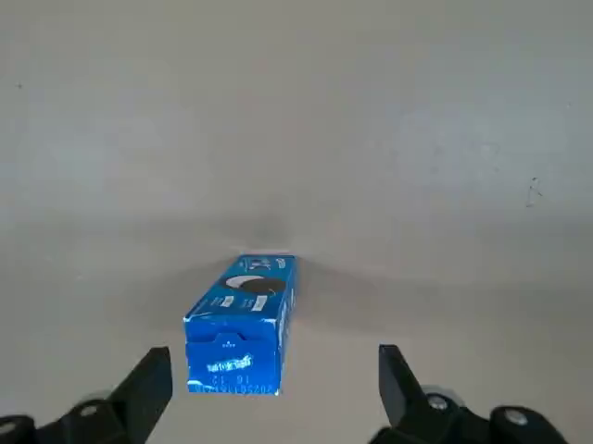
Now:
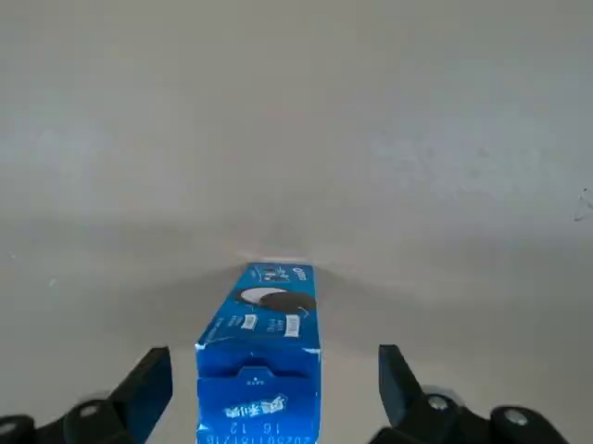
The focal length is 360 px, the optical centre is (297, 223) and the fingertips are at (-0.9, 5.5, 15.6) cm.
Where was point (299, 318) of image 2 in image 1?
[267, 298]
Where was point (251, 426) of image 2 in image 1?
[228, 378]
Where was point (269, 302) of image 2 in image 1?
[247, 286]
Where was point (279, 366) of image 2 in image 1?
[246, 333]
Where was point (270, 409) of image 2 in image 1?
[240, 365]
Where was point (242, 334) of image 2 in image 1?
[219, 310]
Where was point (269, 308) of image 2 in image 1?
[246, 291]
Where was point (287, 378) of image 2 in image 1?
[252, 341]
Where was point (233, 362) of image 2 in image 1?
[211, 330]
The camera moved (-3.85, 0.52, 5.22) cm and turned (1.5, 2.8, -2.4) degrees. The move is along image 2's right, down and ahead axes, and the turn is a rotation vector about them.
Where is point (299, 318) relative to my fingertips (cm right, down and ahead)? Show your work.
Match in image 1: (267, 298)
Lens distortion: small
Without the rotation = (267, 298) rotated by (-1.5, -2.8, 2.4) degrees = (246, 307)
Parallax in x = 246 − 299 = -53 px
Pixels from centre = 246 − 297 = -51 px
Depth = (focal length × move right − pixels from centre × move ahead) / parallax = (360 × (-3.85) − (-51) × 5.22) / (-53) = (-1386 − (-266.22)) / (-53) = -1119.78 / (-53) = 21.1 cm
Right of the camera = (x − centre x) × depth / focal length = (299 − 297) × 21.1 / 360 = 0.1 cm
Down from the camera = (y − centre y) × depth / focal length = (318 − 223) × 21.1 / 360 = 5.6 cm
Offset = (right, down, depth) − fingertips = (0.1, 5.6, 21.1) − (-0.9, 5.5, 15.6) = (1.0, 0.1, 5.5) cm
Between the fingers? no
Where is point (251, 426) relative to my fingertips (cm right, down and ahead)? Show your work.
Match in image 1: (228, 378)
Lens distortion: small
Without the rotation = (228, 378) rotated by (-1.5, -2.8, 2.4) degrees = (202, 388)
Parallax in x = 202 − 251 = -49 px
Pixels from centre = 202 − 297 = -95 px
Depth = (focal length × move right − pixels from centre × move ahead) / parallax = (360 × (-3.85) − (-95) × 5.22) / (-49) = (-1386 − (-495.9)) / (-49) = -890.1 / (-49) = 18.2 cm
Right of the camera ≈ -2.4 cm
Down from the camera ≈ 10.4 cm
Offset = (right, down, depth) − fingertips = (-2.4, 10.4, 18.2) − (-0.9, 5.5, 15.6) = (-1.5, 4.9, 2.6) cm
Between the fingers? no
